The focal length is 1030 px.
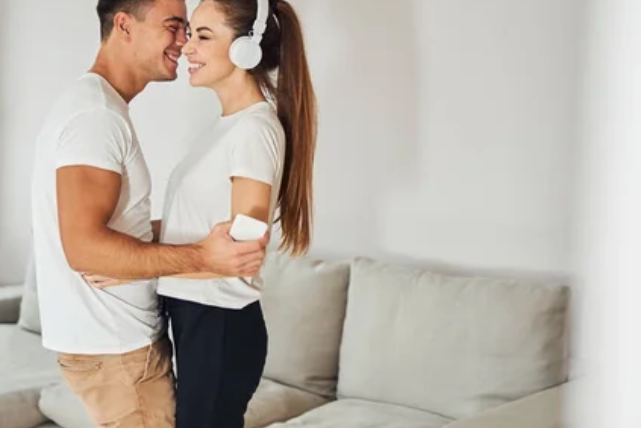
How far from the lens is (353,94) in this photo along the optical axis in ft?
10.7

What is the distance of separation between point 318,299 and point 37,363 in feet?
3.15

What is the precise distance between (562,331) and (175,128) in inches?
66.4

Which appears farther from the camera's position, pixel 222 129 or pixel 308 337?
pixel 308 337

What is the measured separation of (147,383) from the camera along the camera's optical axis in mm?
1764

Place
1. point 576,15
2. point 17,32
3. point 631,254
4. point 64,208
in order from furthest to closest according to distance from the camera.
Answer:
1. point 17,32
2. point 576,15
3. point 64,208
4. point 631,254

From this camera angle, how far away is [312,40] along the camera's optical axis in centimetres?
334

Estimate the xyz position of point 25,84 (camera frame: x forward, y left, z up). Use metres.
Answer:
(4.21, 1.20, 0.53)

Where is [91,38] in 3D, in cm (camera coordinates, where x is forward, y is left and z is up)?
(394, 87, 67)

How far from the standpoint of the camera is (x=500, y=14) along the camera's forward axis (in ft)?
9.56

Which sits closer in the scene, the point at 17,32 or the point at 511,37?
the point at 511,37

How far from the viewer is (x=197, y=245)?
1660mm

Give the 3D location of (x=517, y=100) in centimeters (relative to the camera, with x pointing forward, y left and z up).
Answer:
(290, -56, 32)

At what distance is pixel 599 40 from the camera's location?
40 cm

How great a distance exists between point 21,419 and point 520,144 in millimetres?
1624

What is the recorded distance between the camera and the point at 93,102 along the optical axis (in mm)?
1674

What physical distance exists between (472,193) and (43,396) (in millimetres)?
1372

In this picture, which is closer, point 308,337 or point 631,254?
point 631,254

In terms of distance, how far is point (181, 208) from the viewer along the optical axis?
180 centimetres

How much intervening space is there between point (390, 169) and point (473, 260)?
400 mm

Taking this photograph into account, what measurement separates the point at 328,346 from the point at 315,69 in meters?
0.92

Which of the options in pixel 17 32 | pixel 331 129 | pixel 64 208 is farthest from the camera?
pixel 17 32

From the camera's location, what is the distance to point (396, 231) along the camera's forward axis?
3196 mm
